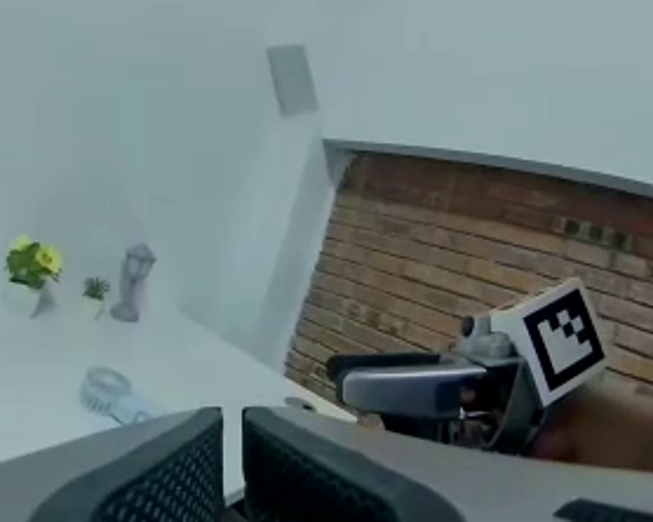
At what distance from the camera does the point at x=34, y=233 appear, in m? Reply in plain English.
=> The camera is separated from the point at x=34, y=233 by 0.550 meters.
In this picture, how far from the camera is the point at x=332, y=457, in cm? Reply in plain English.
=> The depth of the point at x=332, y=457 is 7.8 centimeters.
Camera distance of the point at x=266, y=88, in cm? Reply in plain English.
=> Looking through the camera, the point at x=266, y=88 is about 102.9 centimeters away.
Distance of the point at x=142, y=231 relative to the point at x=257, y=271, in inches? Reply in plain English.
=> The Euclidean distance from the point at x=257, y=271 to the point at x=142, y=231 measures 15.4 inches.
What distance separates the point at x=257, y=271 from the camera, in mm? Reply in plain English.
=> Measured from the camera, the point at x=257, y=271 is 1076 millimeters away.
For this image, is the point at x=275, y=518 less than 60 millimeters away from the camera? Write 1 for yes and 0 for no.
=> 0
